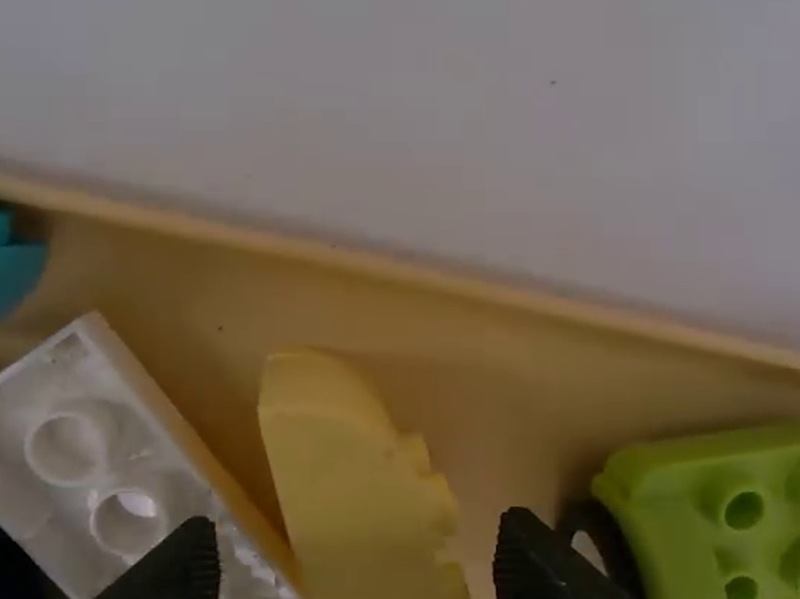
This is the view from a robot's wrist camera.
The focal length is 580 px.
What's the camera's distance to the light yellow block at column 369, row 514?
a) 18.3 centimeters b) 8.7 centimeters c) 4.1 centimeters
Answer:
b
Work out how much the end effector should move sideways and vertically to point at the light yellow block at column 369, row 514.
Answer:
right: 0.1 centimeters and up: 1.0 centimeters
